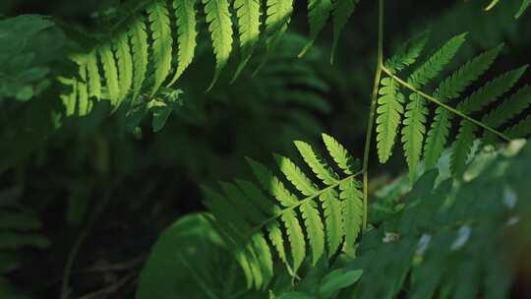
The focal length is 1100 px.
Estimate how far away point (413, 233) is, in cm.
69.0
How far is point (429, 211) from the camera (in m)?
0.685
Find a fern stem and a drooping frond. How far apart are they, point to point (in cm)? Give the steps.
Fern stem: pixel (446, 106), depth ≈ 76.3 cm
Drooping frond: pixel (290, 211), depth ≈ 76.4 cm
Gap in the image plane ≈ 13.0 cm
Depth gap = 76.4 − 76.3 = 0.1 cm
Total distance = √(gap in the image plane² + depth gap²) = √(13.0² + 0.1²) = 13.0 cm
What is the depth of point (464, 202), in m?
0.649
